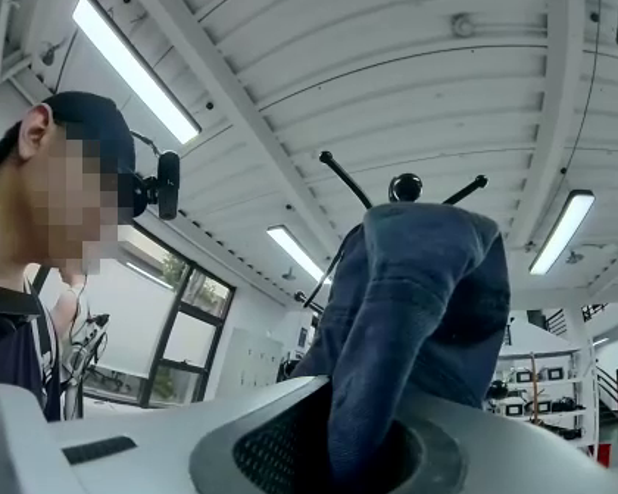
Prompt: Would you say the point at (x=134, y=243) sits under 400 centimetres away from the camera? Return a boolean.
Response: true

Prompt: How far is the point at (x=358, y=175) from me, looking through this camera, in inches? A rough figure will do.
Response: 68

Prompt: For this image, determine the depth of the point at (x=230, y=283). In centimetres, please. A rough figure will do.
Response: 373

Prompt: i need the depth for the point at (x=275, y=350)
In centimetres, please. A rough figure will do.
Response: 352

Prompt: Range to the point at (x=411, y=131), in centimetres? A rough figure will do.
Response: 131

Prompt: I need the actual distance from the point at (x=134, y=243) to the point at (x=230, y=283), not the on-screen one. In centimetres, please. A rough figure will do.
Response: 162

